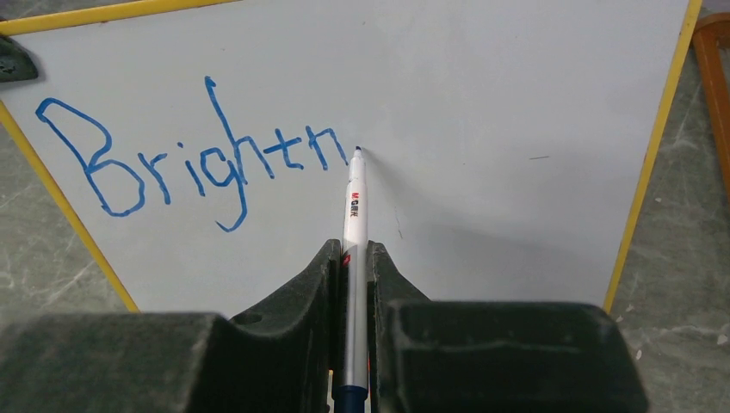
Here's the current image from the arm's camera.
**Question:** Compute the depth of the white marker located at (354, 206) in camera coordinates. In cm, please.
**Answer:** 16.2 cm from the camera.

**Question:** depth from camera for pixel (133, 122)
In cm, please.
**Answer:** 19.2 cm or so.

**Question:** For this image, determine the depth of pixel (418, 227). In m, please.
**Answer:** Looks like 0.236 m.

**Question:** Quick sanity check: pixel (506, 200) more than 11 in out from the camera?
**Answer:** nope

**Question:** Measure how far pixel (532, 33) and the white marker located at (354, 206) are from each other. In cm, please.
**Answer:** Around 12.3 cm, point to point.

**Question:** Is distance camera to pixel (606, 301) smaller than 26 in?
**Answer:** yep

